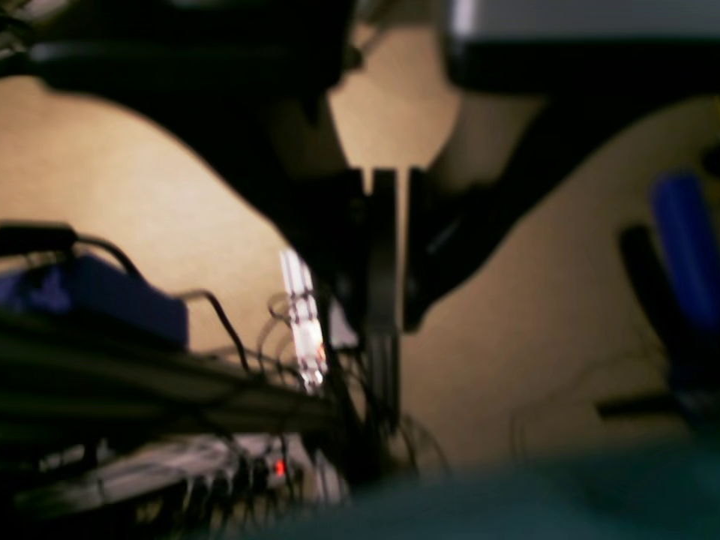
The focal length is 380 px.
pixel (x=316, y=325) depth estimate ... 1.07 m
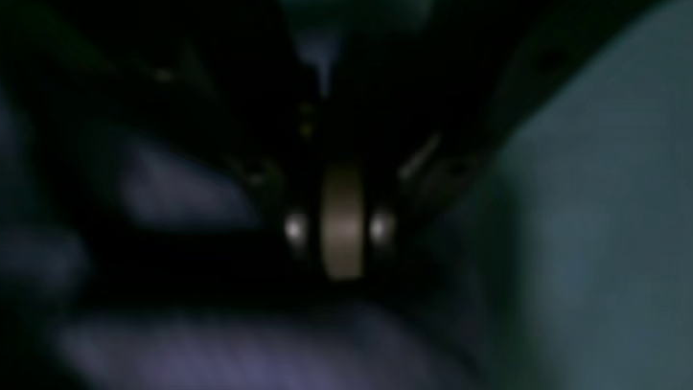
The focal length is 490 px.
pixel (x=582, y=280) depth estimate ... 0.14 m
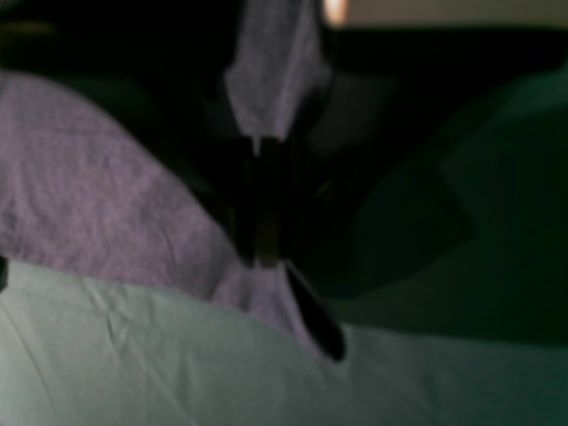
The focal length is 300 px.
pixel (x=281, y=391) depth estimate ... 0.15 m
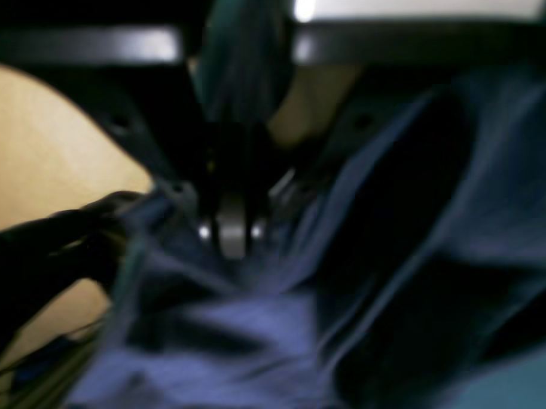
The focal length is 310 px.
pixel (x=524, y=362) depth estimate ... 0.17 m
